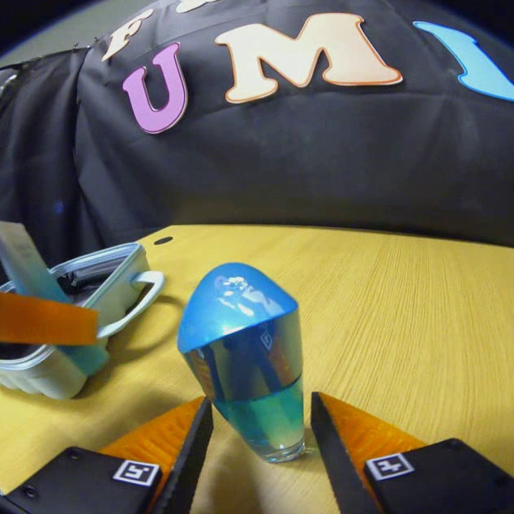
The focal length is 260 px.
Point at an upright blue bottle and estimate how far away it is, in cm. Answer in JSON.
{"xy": [248, 354], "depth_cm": 7.7}
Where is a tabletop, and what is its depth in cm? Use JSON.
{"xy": [430, 339], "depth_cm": 20.4}
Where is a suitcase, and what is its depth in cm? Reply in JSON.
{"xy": [66, 370], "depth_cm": 19.4}
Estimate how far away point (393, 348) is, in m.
0.208
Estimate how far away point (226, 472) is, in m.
0.137
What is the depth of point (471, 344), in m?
0.182
